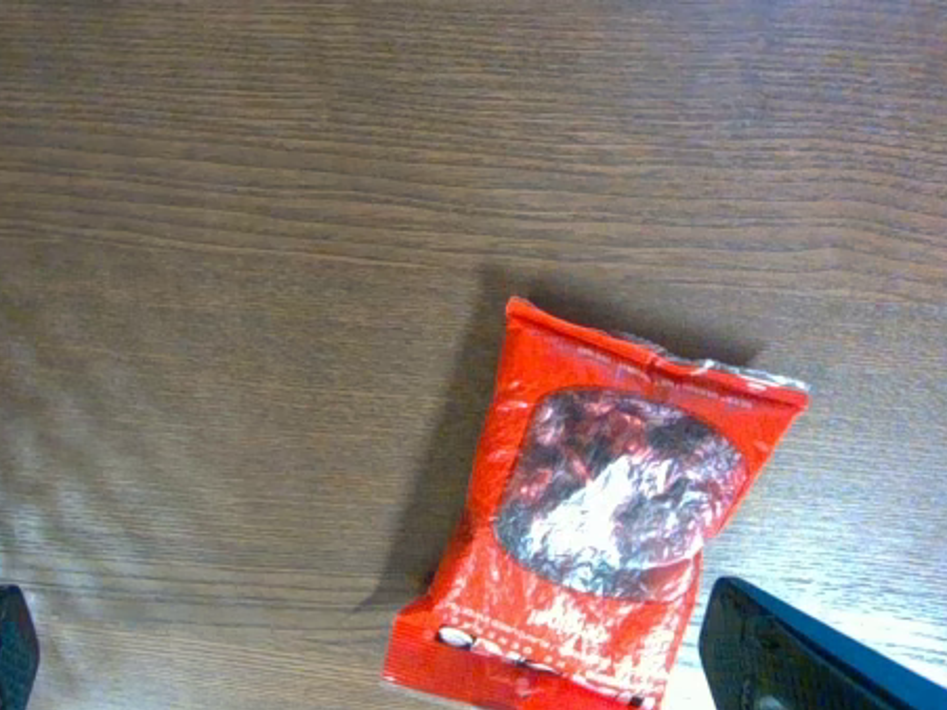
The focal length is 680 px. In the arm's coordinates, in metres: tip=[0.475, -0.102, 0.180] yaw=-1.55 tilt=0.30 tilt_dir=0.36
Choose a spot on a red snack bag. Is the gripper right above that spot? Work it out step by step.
Red snack bag: pixel (630, 431)
Spot straight below the gripper: (420, 382)
Error right in the picture ≈ 0.078 m
Error up in the picture ≈ -0.011 m
Picture right, in the arm's axes = (cos(yaw), sin(yaw)) = (cos(-1.55), sin(-1.55)) = (0.021, -1.000)
Picture up, in the arm's axes = (-sin(yaw), cos(yaw)) = (1.000, 0.021)
Move = error right × picture right + error up × picture up = 0.078 × (0.021, -1.000) + (-0.011) × (1.000, 0.021) = (-0.009, -0.078) m
New position = tip + move = (0.475, -0.102) + (-0.009, -0.078) = (0.466, -0.180) m
Distance to move = √((-0.009)² + (-0.078)²) = 0.079 m
Lined up (within 0.02 m)? 0.079 ≥ 0.02, so no
